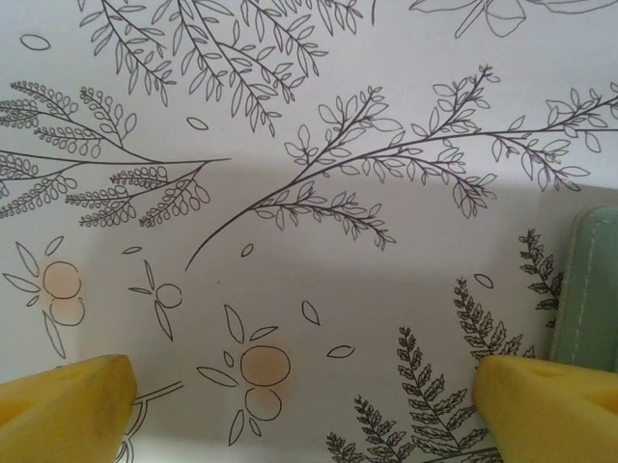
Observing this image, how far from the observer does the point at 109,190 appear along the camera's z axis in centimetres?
9.6

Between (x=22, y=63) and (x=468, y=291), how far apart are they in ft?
0.415

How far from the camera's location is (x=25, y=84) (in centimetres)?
9.6

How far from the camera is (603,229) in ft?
0.277

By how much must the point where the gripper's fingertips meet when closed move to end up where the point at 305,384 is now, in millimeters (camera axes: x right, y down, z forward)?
(-3, 4, 1)

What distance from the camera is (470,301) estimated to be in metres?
0.091

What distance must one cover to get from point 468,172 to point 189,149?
68mm

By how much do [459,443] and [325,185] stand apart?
7.2 cm

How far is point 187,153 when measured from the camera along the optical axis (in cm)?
9.4

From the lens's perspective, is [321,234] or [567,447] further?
[321,234]

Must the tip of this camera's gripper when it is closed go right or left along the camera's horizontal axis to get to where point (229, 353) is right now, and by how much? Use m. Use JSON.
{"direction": "left", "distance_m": 0.023}

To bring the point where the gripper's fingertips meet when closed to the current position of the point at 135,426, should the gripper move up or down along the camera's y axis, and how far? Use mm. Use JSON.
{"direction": "down", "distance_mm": 17}

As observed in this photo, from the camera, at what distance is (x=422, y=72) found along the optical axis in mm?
89

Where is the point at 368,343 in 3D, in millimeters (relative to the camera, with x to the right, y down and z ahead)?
(14, 28, 93)

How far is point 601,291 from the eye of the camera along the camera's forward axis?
85mm

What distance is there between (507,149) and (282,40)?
0.060m

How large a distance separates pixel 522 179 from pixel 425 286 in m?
0.034

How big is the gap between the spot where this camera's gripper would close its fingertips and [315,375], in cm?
0.2

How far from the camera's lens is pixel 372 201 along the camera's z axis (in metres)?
0.091

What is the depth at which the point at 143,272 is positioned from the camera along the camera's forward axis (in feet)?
0.316

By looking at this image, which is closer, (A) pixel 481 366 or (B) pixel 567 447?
(B) pixel 567 447

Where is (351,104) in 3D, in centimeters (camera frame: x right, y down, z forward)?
(0.9, -3.1, 9.0)

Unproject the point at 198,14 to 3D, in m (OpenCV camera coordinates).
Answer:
(-0.028, -0.054, 0.092)

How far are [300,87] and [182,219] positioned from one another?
4.4 cm

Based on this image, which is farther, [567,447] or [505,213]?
[505,213]
